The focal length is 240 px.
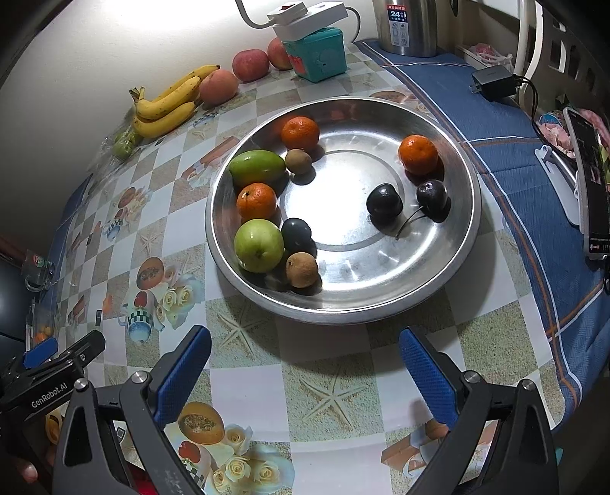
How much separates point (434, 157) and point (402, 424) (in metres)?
0.21

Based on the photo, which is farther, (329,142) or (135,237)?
(135,237)

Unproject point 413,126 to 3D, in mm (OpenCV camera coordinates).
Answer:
(110, -125, 198)

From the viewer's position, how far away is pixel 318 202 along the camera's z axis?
0.21 meters

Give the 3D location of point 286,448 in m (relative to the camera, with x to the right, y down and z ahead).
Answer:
(-0.014, 0.146, 0.125)

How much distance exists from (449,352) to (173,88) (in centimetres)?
60.3

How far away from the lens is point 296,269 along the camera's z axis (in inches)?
6.57

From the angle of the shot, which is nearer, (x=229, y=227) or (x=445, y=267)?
(x=445, y=267)

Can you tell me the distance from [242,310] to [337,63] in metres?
0.38

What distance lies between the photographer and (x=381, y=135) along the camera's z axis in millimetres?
226

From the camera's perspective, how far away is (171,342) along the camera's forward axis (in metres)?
0.19

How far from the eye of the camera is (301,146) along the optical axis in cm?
22.6

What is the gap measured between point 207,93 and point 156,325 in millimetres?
387

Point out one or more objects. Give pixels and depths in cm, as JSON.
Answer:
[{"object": "tablecloth", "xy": [335, 385], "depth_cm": 14.5}, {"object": "metal tray", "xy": [381, 282], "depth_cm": 16.8}, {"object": "green mango", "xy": [256, 167], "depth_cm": 20.9}, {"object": "brown longan", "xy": [301, 269], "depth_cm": 16.6}, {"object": "dark plum", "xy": [296, 232], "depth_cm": 18.4}, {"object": "green apple", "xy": [258, 245], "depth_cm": 15.8}]

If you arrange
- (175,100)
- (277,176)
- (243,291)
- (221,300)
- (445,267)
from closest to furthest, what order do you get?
(445,267) → (243,291) → (221,300) → (277,176) → (175,100)

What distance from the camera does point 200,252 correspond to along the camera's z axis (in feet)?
0.74

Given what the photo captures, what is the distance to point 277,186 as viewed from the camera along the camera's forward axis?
23.4 cm

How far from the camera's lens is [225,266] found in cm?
17.1
